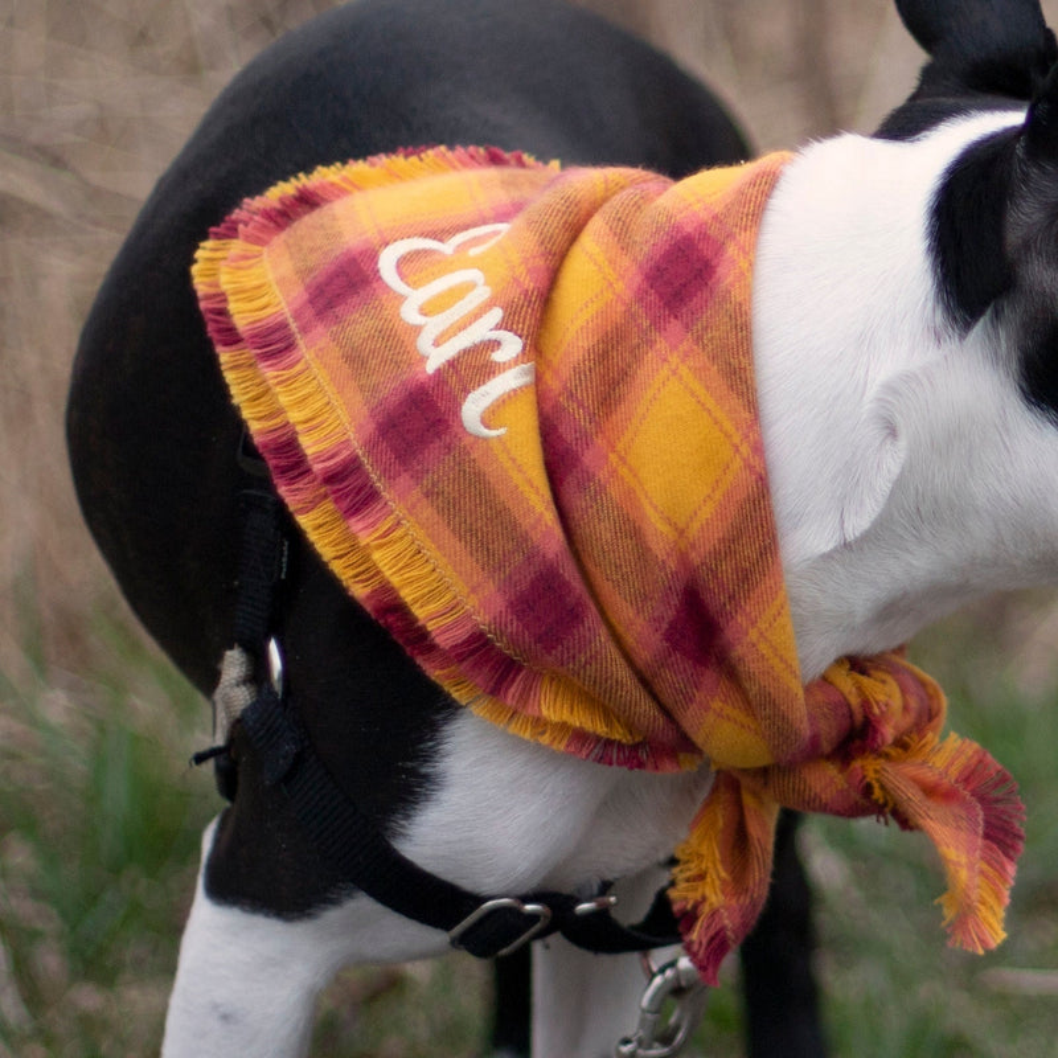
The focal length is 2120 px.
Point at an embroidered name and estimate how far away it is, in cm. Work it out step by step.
Location: (458, 316)
Edges: (423, 240), (505, 430)
Span in the image = sqrt((505 - 423)**2 + (430 - 240)**2) = 207 px
Actual span ~ 7.0 cm
Distance = focal length * actual span / span in the image = 2120 * 7.0 / 207 = 71.7 cm
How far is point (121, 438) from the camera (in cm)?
90.2
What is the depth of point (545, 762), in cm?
74.1
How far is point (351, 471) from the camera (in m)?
0.71
